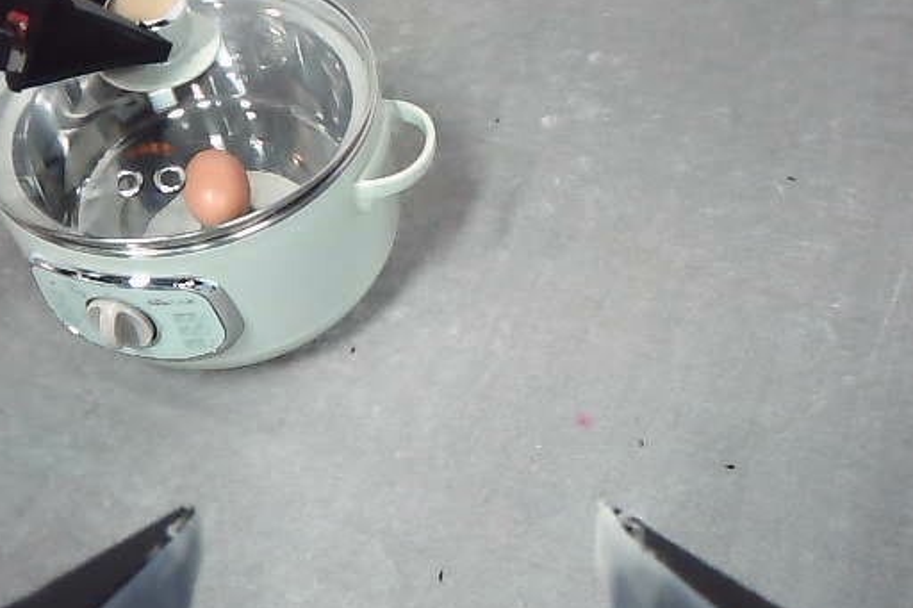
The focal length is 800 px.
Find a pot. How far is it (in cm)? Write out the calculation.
Pixel: (295, 268)
Edges: (34, 283), (366, 32)
Span in pixels = sqrt((366 - 34)^2 + (283 - 32)^2) = 416 px
Physical span: about 24.6 cm
Depth = focal length * physical span / span in pixels = 800 * 24.6 / 416 = 47.3 cm
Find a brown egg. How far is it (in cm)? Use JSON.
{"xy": [218, 184], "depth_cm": 50.6}
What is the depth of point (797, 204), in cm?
57.4
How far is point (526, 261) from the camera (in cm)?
56.5
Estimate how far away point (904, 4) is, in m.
0.673
